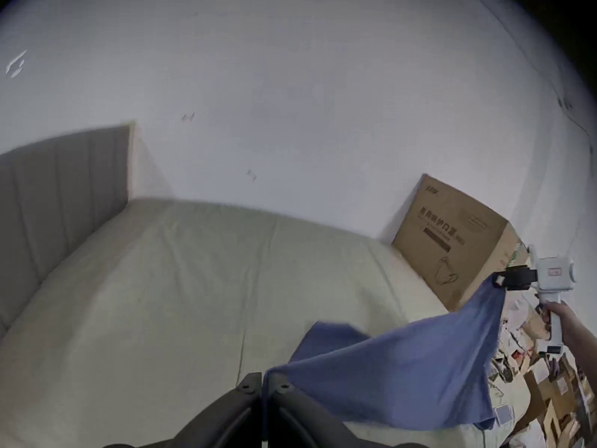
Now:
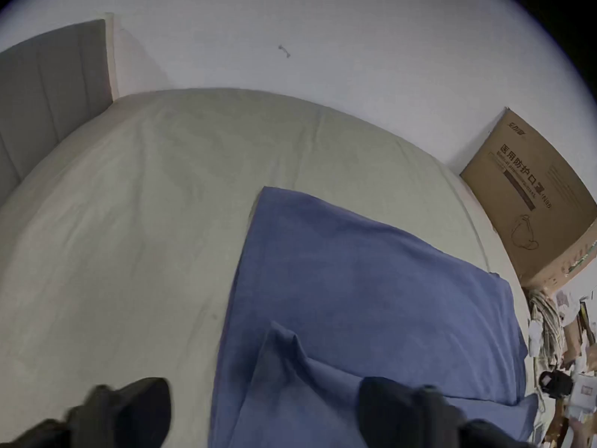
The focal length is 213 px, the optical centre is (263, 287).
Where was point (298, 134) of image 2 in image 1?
[259, 247]
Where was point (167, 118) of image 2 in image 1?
[180, 231]
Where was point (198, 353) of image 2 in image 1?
[219, 349]
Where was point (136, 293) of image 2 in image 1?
[188, 328]
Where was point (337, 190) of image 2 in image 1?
[279, 282]
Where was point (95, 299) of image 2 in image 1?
[166, 329]
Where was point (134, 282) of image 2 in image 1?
[186, 323]
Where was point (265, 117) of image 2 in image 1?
[239, 234]
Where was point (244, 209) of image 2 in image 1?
[233, 294]
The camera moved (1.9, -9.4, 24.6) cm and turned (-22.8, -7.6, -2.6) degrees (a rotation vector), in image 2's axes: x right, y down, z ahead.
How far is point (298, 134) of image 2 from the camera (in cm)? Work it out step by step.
In image 1: (259, 247)
Lens distortion: too large to triangulate
Depth by eye: about 34.9 cm
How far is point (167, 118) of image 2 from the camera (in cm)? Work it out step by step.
In image 1: (180, 231)
Lens distortion: too large to triangulate
Depth by eye: about 32.8 cm
